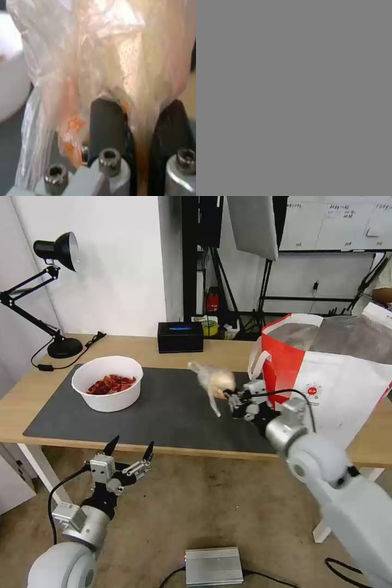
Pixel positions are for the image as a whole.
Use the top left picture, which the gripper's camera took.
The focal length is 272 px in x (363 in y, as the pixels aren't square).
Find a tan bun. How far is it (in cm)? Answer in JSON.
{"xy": [107, 17], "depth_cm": 11.3}
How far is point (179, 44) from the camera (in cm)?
11.5
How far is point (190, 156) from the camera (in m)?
0.092
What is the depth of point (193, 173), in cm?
8.8
